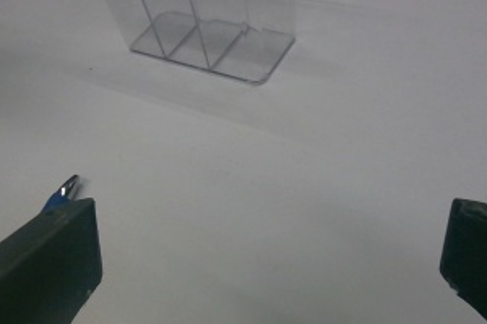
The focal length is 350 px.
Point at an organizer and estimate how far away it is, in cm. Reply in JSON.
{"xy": [221, 33], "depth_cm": 22.0}
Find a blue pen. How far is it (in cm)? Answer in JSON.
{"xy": [70, 188], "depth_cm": 21.4}
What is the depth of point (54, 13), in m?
0.348
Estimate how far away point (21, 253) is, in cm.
6.3
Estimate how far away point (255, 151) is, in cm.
21.2
